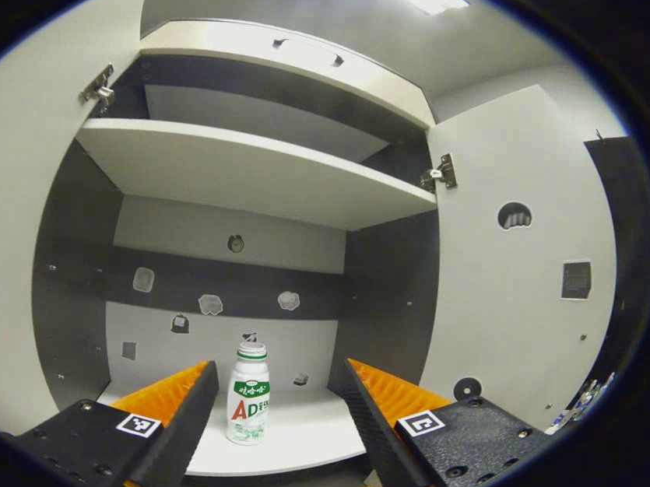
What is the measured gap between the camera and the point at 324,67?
0.27 m

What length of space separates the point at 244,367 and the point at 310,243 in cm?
34.5

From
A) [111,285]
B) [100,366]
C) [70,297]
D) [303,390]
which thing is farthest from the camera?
[303,390]

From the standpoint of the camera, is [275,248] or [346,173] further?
[275,248]

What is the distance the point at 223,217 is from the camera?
1.529 feet

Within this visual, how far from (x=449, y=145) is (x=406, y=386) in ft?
1.24

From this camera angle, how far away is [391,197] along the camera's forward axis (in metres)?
0.36

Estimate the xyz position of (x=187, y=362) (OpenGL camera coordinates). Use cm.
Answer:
(-26.1, -26.9, -38.5)

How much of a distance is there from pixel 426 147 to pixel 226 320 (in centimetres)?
52.5

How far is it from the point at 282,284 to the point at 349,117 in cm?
39.4

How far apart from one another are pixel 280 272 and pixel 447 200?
357mm

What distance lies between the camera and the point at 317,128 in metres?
0.44

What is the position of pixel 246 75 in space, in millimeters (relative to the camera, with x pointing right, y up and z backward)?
(-97, 276, -267)

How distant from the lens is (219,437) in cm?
24.7

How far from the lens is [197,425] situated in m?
0.08

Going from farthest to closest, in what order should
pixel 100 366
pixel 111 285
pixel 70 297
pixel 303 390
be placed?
pixel 303 390 > pixel 111 285 > pixel 100 366 > pixel 70 297

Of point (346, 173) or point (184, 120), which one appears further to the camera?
point (184, 120)

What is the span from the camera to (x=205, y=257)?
439 mm

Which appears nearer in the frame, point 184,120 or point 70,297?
point 70,297

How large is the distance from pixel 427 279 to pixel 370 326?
16.4 centimetres

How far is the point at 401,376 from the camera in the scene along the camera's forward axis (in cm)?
33.7

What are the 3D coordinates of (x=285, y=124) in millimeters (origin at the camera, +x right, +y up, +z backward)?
(-66, 259, -423)

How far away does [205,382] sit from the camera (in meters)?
0.11
